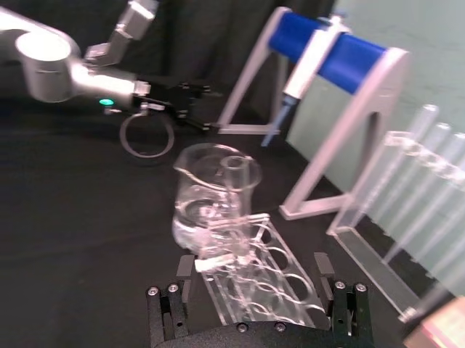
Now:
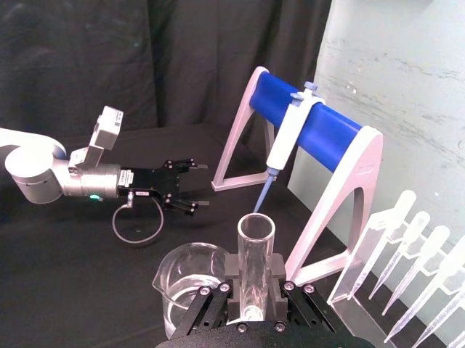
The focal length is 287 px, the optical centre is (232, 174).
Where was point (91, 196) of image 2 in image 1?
[103, 100]
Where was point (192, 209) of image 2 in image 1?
[205, 128]
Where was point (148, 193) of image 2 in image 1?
[163, 108]
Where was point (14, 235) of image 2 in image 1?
[13, 139]
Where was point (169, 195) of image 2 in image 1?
[184, 111]
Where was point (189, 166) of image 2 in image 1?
[202, 92]
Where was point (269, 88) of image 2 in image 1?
[290, 25]
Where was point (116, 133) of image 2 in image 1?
[149, 18]
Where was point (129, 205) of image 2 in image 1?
[143, 113]
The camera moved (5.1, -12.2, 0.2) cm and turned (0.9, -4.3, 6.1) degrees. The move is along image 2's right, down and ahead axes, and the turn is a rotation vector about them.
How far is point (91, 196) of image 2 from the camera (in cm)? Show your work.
Same point in image 1: (103, 100)
Lens distortion: small
Corrected for the turn = (103, 100) rotated by (-0.9, 4.3, -6.1) degrees = (122, 119)
Parallax in y = 119 - 196 = -77 px
Pixels from centre = 119 - 174 = -55 px
Depth = (focal length × move down - pixels from centre × move ahead) / parallax = (287 × (-12.2) - (-55) × 0.2) / (-77) = (-3501.4 - (-11)) / (-77) = -3490.4 / (-77) = 45.3 cm
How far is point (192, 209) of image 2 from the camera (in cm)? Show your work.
Same point in image 1: (205, 128)
Lens distortion: small
Corrected for the turn = (205, 128) rotated by (-0.9, 4.3, -6.1) degrees = (222, 135)
Parallax in y = 135 - 209 = -74 px
Pixels from centre = 135 - 174 = -39 px
Depth = (focal length × move down - pixels from centre × move ahead) / parallax = (287 × (-12.2) - (-39) × 0.2) / (-74) = (-3501.4 - (-7.8)) / (-74) = -3493.6 / (-74) = 47.2 cm
